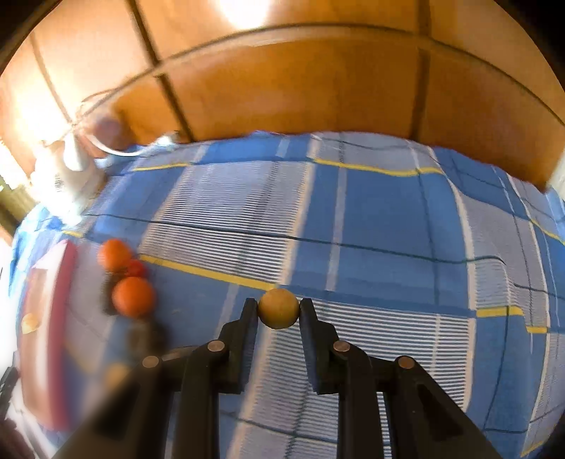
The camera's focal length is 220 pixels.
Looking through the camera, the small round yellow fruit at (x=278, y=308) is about 105 mm away.
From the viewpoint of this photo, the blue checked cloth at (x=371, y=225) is 183 mm away.
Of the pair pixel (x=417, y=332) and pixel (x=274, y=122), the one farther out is pixel (x=274, y=122).
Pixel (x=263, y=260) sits 184 mm from the camera.
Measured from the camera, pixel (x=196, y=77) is 238 mm away.
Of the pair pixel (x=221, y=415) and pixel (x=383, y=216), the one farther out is pixel (x=383, y=216).
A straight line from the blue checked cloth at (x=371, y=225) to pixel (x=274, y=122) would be 221 mm long.
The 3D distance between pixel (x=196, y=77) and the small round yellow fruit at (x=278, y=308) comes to 339 mm.
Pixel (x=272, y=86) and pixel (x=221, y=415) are 368 mm apart.
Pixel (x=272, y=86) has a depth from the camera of 241 mm.
